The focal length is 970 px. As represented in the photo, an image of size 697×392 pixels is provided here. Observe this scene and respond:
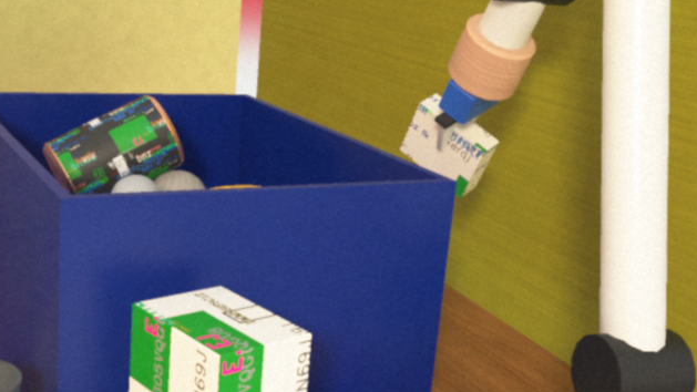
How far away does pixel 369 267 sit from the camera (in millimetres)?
723

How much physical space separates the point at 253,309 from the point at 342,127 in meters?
1.029

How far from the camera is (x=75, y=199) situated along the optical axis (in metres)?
0.599

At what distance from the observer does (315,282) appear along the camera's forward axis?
702 millimetres

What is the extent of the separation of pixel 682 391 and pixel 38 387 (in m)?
0.456

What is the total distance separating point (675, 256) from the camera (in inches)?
36.96

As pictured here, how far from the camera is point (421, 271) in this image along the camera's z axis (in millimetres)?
749

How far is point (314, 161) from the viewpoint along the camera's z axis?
3.038 feet

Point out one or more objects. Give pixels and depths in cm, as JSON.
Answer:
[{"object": "can", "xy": [115, 148], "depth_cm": 87.1}, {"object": "box", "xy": [457, 152], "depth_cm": 95.1}]

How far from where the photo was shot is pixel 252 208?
661mm

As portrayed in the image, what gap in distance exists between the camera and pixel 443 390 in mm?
891

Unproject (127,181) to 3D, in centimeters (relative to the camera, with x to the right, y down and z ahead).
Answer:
(-17.8, -1.2, 78.2)

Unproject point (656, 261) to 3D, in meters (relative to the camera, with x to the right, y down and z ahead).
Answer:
(0.218, 0.047, 0.686)
